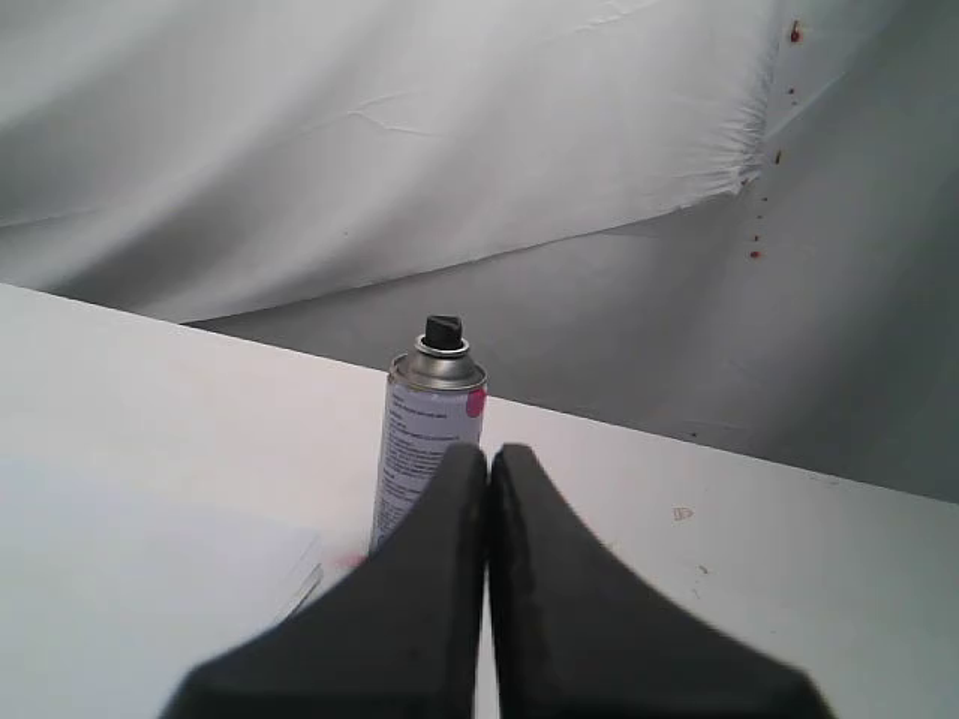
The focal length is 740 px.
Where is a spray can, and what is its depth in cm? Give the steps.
Position in the image: (424, 436)
Endpoints: (382, 430), (478, 440)
Apparent size = √((478 - 382)² + (440 - 430)²) = 97 px
True size ≈ 5.7 cm
Depth = focal length · true size / apparent size = 740 · 5.7 / 97 = 43.5 cm
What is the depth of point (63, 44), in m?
0.965
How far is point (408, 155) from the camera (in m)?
0.953
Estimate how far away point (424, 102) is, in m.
0.934
